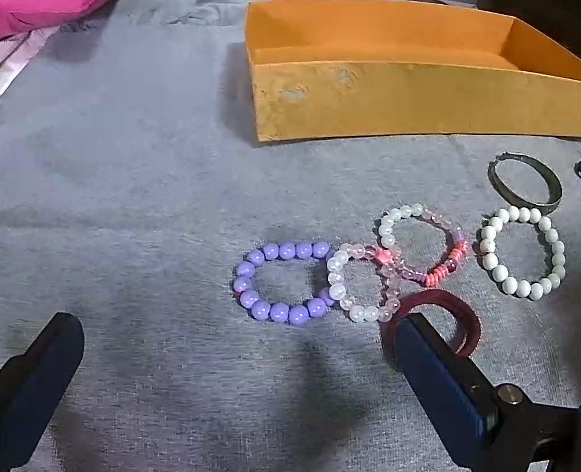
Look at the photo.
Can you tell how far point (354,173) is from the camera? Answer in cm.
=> 25 centimeters
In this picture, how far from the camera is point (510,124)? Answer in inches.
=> 10 inches
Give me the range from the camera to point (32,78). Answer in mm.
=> 385 millimeters
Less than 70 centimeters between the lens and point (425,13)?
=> yep
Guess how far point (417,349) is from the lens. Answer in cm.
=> 10 centimeters
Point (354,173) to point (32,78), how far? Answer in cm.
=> 46 centimeters
